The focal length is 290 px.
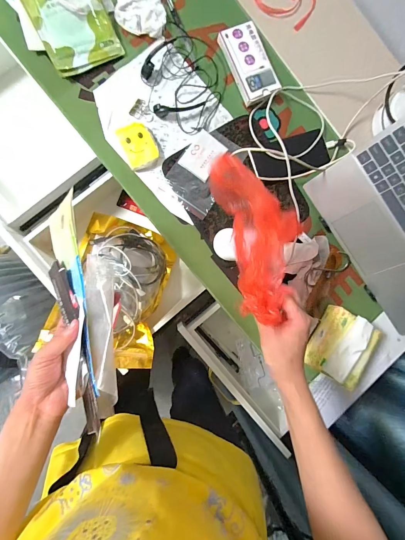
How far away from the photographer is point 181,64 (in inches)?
20.67

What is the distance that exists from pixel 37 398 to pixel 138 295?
0.26 meters

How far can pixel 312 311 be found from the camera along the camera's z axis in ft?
1.79

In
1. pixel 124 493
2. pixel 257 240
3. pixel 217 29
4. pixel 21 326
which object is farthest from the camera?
pixel 217 29

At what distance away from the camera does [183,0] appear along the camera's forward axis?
1.757ft

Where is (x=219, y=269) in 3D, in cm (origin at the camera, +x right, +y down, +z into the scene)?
(3.1, -0.2, 53.5)

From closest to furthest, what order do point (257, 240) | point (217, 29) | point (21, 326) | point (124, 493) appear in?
point (124, 493) < point (257, 240) < point (21, 326) < point (217, 29)

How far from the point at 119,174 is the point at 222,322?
367 millimetres

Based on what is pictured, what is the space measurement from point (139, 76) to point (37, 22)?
173 millimetres

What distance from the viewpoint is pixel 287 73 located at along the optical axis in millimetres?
554

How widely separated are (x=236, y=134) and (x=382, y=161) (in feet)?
0.83

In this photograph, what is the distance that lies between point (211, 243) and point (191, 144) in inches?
7.33

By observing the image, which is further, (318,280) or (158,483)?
(318,280)

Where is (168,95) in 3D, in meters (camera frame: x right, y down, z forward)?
(-0.063, -0.321, 0.525)

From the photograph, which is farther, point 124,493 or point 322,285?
point 322,285

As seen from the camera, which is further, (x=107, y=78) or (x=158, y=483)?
(x=107, y=78)

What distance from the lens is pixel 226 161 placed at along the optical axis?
1.000ft

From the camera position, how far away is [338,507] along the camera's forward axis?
29.8 cm

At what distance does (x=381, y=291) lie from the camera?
55.6 centimetres

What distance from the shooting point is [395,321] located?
56.5 centimetres

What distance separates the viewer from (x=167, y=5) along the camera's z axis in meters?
0.52

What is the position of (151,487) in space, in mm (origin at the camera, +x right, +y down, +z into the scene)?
(-48, 207, 271)

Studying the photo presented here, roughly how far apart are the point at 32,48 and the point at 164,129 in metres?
0.25
